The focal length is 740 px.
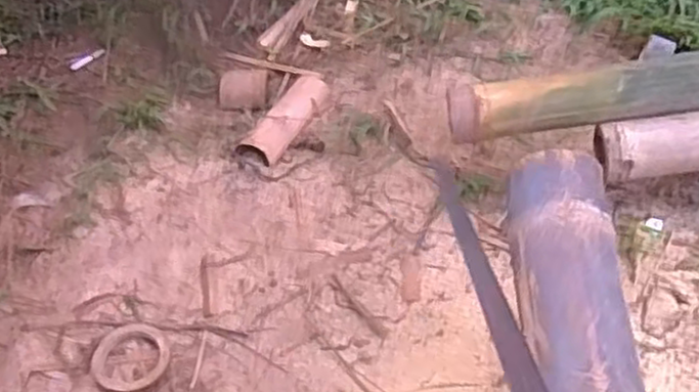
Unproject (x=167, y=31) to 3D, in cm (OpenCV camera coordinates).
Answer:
(-30.4, -27.5, 123.7)

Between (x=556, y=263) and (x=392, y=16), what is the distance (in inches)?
29.00

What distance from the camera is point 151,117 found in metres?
1.110

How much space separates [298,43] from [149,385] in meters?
0.643

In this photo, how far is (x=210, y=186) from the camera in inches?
40.44

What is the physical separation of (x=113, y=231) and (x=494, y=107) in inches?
20.29

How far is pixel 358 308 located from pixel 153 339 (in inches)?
9.47

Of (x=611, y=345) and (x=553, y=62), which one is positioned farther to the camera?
(x=553, y=62)

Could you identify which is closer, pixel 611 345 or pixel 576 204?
pixel 611 345

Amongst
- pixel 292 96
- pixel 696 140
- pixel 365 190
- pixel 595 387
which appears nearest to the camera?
pixel 595 387

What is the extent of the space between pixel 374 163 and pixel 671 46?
50.1 cm

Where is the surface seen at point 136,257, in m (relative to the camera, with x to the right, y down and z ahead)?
(-0.271, 0.078, 0.939)

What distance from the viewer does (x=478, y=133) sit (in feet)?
3.012

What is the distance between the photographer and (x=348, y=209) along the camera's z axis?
990 mm

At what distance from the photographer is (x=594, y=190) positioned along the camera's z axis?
703 millimetres

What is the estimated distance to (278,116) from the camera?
1071 mm

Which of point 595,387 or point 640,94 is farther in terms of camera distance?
point 640,94

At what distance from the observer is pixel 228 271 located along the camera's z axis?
922mm

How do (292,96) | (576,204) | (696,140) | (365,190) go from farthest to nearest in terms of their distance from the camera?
(292,96) > (365,190) > (696,140) > (576,204)

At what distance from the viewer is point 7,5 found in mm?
1311

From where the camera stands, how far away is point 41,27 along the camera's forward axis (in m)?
1.265

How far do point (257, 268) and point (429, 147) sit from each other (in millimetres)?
316

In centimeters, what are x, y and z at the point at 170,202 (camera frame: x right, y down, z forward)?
(-24.4, 0.8, 100.5)
